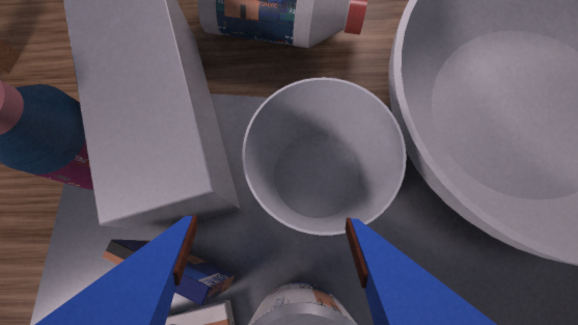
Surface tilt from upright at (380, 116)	6°
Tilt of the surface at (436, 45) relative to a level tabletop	35°
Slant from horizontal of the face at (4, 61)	90°
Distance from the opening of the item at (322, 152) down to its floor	73 millimeters
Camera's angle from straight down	13°
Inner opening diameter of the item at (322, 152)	96 millimeters
